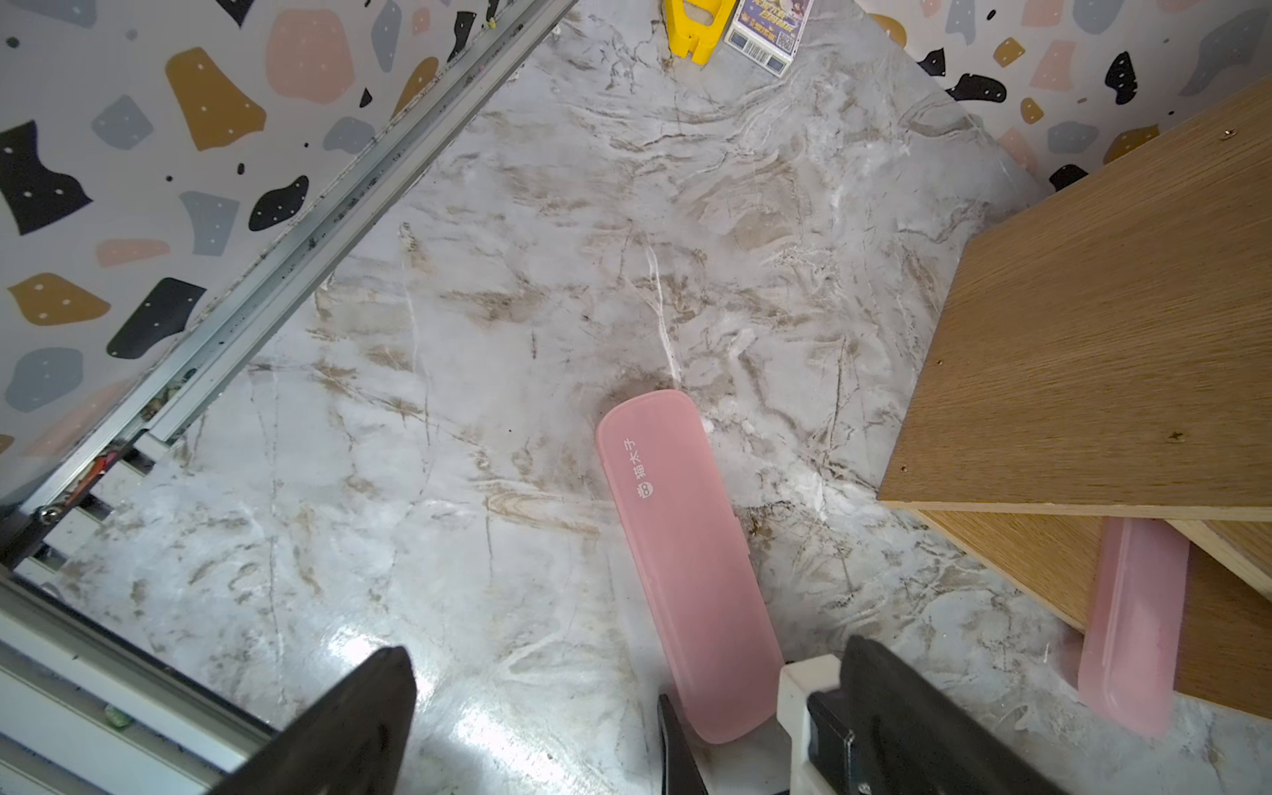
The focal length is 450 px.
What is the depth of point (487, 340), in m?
0.299
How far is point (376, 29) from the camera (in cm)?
29.8
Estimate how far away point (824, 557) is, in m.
0.338
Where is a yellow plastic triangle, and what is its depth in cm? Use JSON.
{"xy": [692, 27], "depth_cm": 36.2}
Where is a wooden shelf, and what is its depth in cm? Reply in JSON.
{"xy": [1101, 344], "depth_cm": 26.1}
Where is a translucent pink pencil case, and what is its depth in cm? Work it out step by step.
Pixel: (688, 571)
Endpoints: (643, 582), (746, 548)
Apparent size = sqrt((746 - 643)**2 + (582 - 548)**2) = 108 px
Physical size ~ 7.3 cm
Distance from the camera = focal length * physical size / apparent size = 450 * 7.3 / 108 = 30.4 cm
